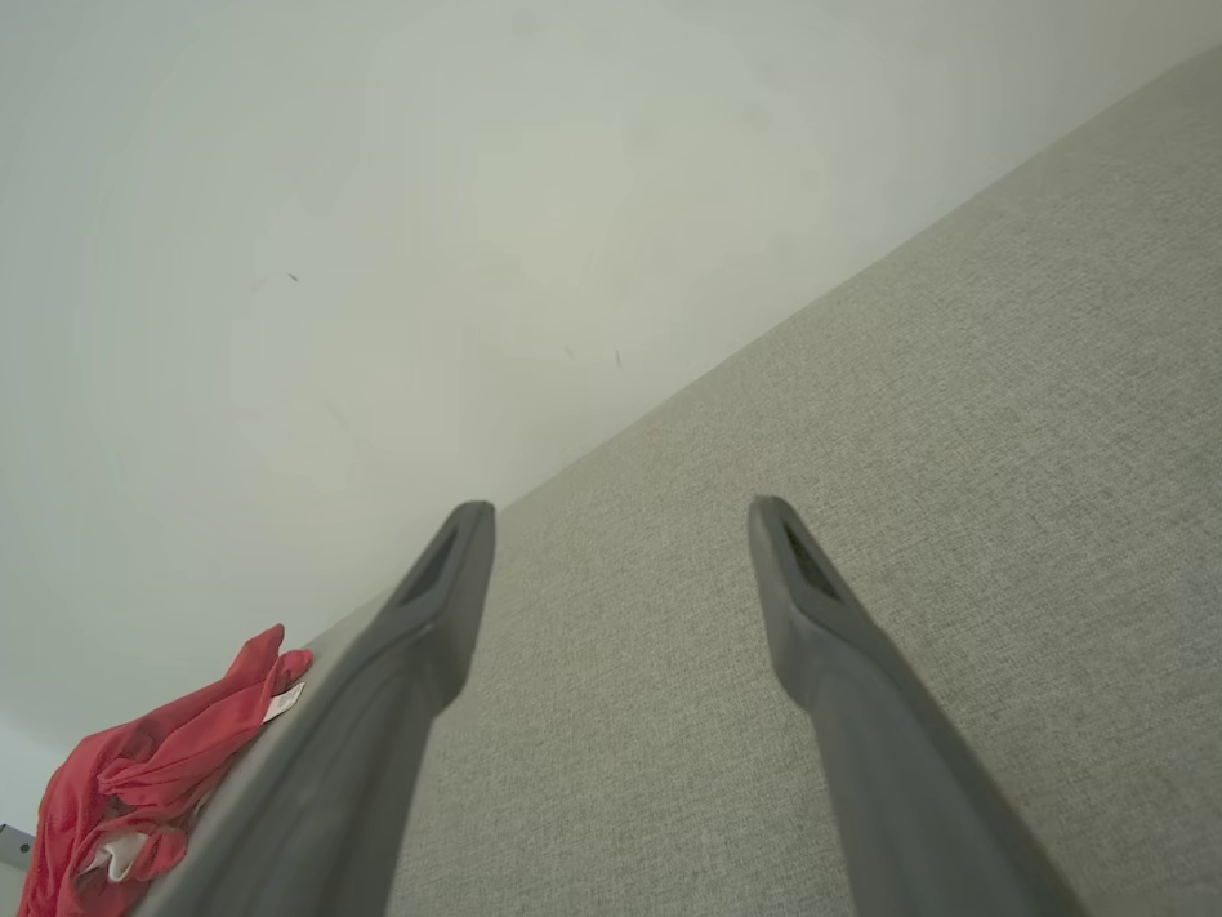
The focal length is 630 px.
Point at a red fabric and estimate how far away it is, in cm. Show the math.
Position in the image: (135, 777)
Edges: (94, 734), (197, 802)
Apparent size = sqrt((197 - 94)^2 + (802 - 734)^2) = 123 px
Actual size ≈ 9.0 cm
Distance from the camera = focal length * actual size / apparent size = 630 * 9.0 / 123 = 46.1 cm
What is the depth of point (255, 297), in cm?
58.2
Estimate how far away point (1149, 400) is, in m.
0.20
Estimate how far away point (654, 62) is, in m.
0.47
